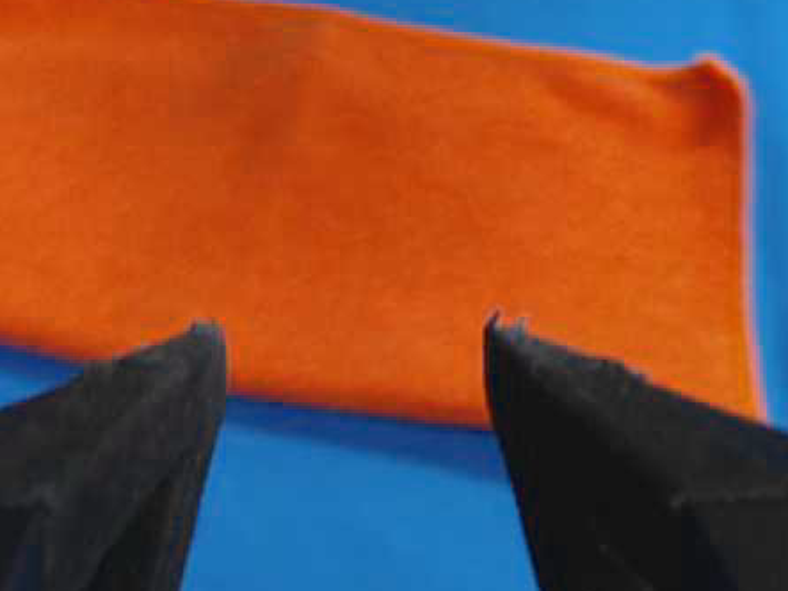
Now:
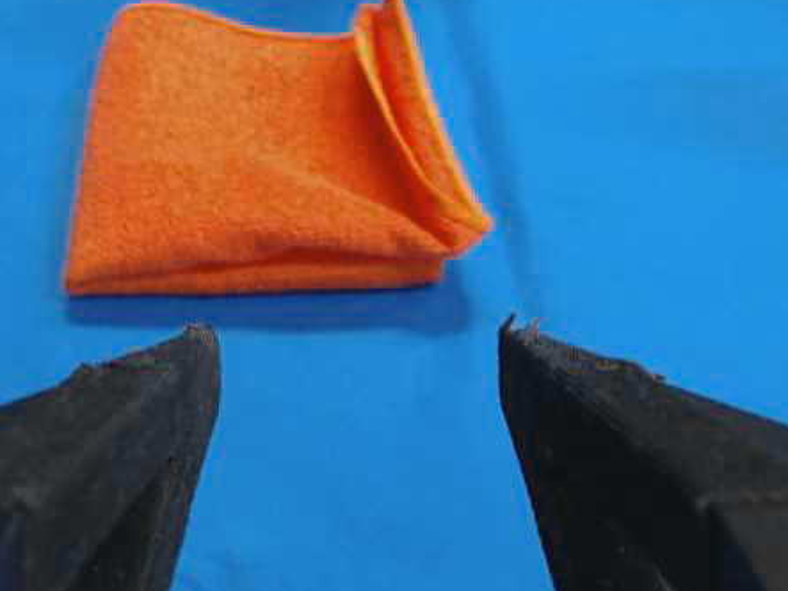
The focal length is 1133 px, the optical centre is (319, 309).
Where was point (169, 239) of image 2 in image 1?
[373, 375]
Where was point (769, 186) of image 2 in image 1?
out of view
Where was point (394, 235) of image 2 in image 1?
hidden
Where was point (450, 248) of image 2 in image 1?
hidden
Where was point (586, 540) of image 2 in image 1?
on the gripper
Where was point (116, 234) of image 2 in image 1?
[308, 353]
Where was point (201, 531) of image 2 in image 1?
out of view
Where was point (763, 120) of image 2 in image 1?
out of view
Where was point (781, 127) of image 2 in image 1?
out of view
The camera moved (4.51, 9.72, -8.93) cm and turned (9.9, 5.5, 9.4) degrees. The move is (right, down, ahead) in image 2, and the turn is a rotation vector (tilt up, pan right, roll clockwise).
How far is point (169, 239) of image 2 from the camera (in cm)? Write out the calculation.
Match in image 1: (373, 375)
Lens distortion: small
Without the rotation = (373, 375) rotated by (-9.9, -5.5, -9.4) degrees = (291, 574)
Shift in y = 574 − 239 = 335 px
Pixels from centre = 574 − 309 = 265 px
Depth = (focal length × move down − pixels from centre × move ahead) / shift = (1133 × 9.72 − 265 × (-8.93)) / 335 = (11012.76 − (-2366.45)) / 335 = 13379.21 / 335 = 39.9 cm
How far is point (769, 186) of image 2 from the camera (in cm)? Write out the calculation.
Match in image 1: out of view, so can't triangulate
Estimated depth ≈ 45.8 cm
